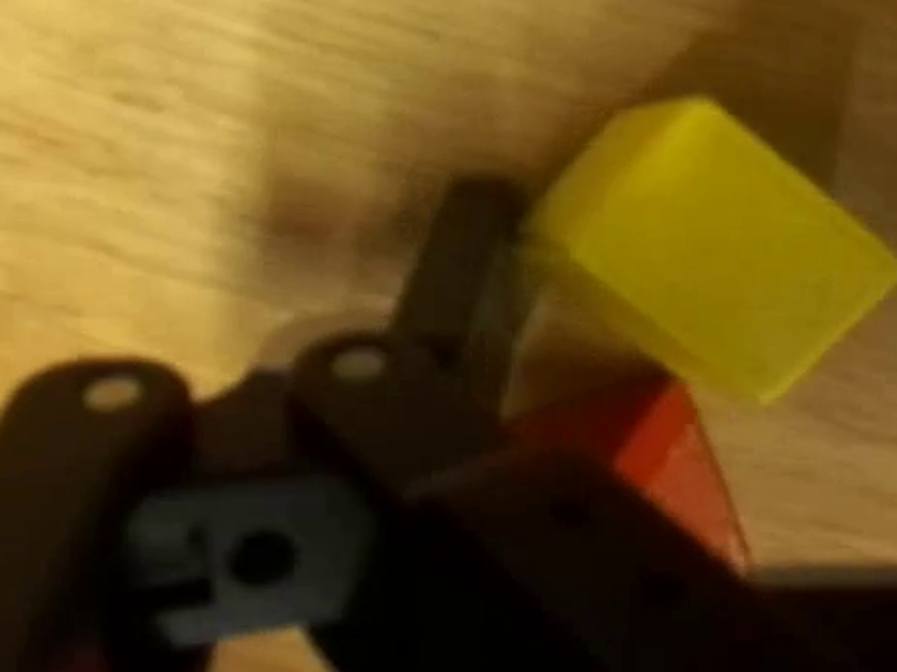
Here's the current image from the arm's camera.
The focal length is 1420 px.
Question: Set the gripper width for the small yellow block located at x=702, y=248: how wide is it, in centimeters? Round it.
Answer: 3

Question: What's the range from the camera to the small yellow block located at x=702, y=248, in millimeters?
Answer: 135

